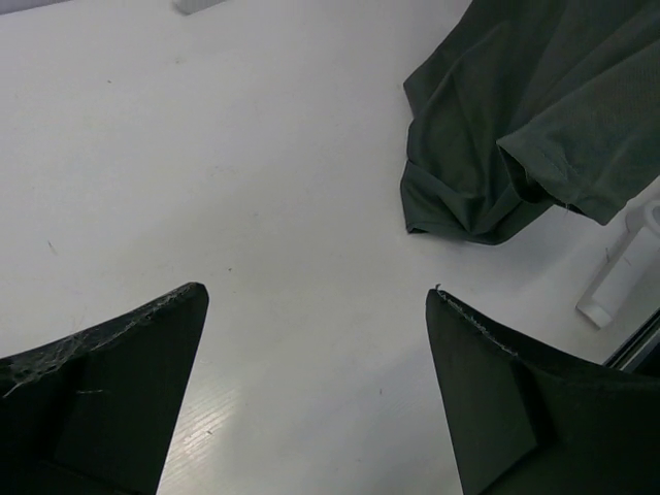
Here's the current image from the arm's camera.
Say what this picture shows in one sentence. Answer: Two dark gripper fingers are held open over a pale surface, with a crumpled dark green cloth at the upper right.
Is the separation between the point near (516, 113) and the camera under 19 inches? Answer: Yes.
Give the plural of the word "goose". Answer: Geese
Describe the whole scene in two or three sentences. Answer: A pale, mostly bare surface with a few small specks and marks fills most of the view. A dark green piece of fabric lies folded at the upper right, with a white plastic-looking object near the right edge below it. Two dark gripper fingers reach in from the bottom corners.
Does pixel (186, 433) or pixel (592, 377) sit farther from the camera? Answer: Looks like pixel (186, 433).
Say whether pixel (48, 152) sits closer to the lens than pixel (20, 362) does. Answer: No.
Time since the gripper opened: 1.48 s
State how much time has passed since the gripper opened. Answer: It has been 1.48 s since the gripper opened.
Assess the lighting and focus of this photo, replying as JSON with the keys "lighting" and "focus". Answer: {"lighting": "dim and uneven, with a soft glare at the lower left", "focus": "mostly clear, slightly soft"}
